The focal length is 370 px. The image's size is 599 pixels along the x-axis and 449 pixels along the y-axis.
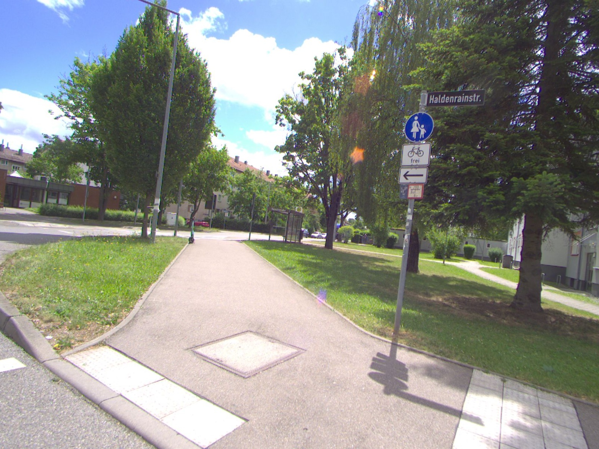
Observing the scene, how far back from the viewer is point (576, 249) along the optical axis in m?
22.3

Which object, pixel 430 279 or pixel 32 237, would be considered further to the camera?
pixel 430 279

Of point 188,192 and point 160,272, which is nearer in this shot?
point 160,272

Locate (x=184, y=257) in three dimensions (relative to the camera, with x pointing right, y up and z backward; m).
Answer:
(-3.52, -0.99, -11.63)

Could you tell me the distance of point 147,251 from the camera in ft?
35.4

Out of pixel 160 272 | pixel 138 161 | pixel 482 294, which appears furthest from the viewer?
pixel 138 161

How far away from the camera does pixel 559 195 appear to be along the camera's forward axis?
5404mm

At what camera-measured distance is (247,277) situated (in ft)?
28.5

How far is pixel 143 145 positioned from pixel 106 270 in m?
9.30

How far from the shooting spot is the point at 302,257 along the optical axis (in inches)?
678

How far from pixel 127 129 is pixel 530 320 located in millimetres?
15066

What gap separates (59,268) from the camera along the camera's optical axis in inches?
269

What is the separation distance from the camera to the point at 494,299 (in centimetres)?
1093

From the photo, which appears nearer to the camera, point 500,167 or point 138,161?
point 500,167

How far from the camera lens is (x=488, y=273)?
2598 centimetres

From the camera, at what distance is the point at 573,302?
12999mm

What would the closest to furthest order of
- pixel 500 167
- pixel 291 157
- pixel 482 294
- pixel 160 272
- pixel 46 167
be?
pixel 500 167
pixel 160 272
pixel 482 294
pixel 291 157
pixel 46 167

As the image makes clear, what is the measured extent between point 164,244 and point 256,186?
173 ft

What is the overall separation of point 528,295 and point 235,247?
1263 cm

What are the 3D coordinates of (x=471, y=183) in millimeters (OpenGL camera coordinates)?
(3582, 826, -7467)

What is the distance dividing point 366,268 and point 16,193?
43.8m

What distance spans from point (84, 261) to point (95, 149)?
2952cm

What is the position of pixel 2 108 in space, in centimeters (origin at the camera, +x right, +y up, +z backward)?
(-2507, 943, -3335)
